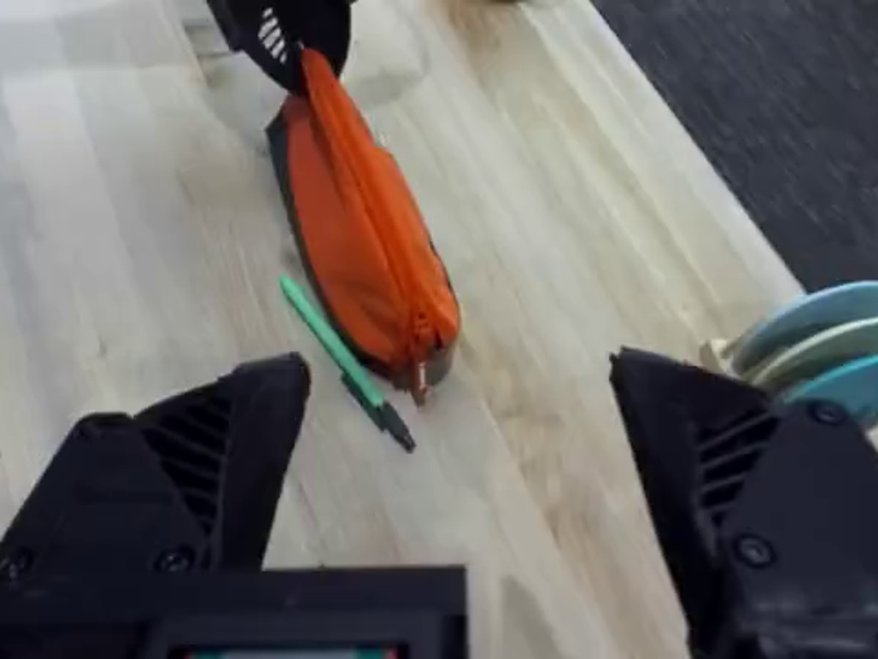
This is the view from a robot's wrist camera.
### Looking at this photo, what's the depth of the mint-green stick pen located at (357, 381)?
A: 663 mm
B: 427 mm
B

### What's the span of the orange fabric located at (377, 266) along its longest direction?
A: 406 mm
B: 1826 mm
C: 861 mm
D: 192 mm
D

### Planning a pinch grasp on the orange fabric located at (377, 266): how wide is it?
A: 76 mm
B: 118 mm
A

